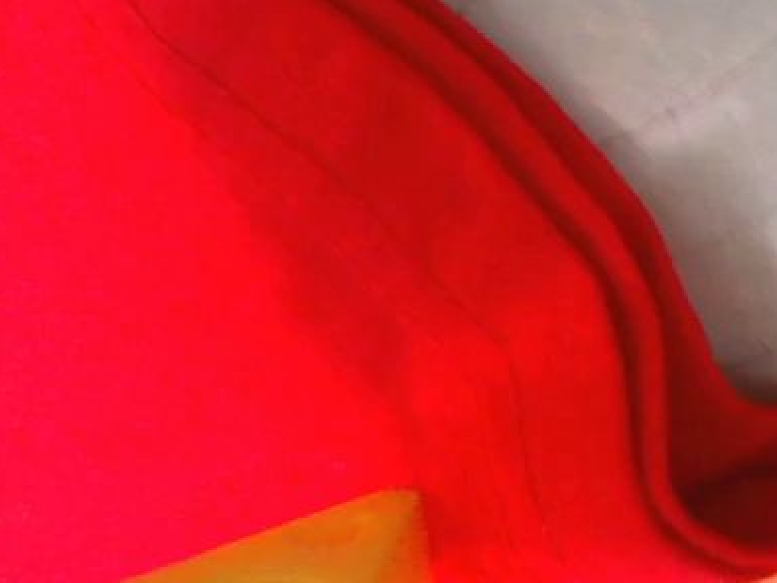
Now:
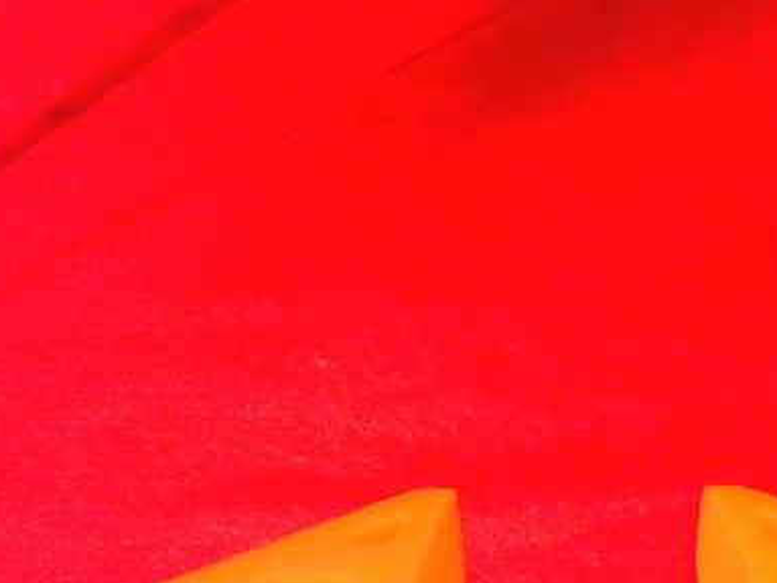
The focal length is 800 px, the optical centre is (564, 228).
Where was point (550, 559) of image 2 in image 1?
out of view
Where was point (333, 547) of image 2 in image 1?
on the gripper
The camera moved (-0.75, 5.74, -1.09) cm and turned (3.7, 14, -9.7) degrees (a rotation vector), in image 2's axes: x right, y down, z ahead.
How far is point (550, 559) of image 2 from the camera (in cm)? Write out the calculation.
In image 1: out of view, so can't triangulate
Depth by eye ≈ 14.4 cm
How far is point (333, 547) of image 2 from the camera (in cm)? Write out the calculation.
In image 1: it moves with the camera, so can't triangulate
Depth by eye ≈ 7.5 cm
